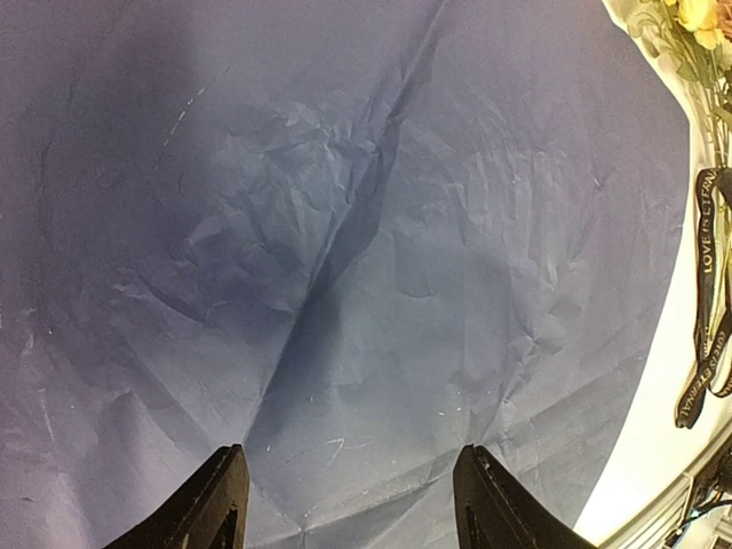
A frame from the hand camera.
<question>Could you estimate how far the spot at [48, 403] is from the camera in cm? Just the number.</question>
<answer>12.6</answer>
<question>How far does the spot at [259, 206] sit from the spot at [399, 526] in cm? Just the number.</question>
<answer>18.3</answer>
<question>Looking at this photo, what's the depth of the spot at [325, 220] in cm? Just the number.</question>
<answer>16.1</answer>
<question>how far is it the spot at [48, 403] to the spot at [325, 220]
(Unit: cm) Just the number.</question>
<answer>14.9</answer>
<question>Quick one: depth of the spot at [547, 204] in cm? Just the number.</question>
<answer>19.9</answer>
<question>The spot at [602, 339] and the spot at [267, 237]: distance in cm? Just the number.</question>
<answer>22.1</answer>
